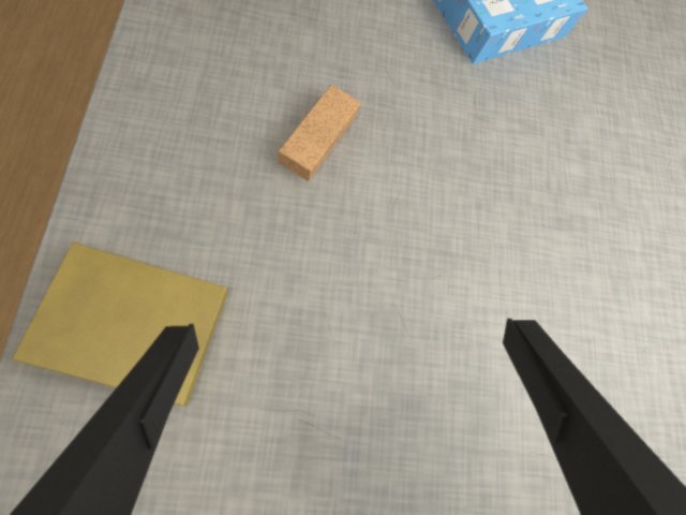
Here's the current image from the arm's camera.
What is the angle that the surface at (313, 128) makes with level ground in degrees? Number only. 0
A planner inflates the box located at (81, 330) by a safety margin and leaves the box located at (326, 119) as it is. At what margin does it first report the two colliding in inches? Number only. 4.2
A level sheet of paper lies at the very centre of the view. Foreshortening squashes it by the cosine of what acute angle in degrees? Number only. 20
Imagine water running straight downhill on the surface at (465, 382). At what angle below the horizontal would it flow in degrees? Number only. 0
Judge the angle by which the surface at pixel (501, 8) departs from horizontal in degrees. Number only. 0
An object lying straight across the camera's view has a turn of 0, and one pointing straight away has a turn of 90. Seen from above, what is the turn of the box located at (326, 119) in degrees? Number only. 59
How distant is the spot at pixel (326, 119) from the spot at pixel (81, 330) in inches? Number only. 8.9
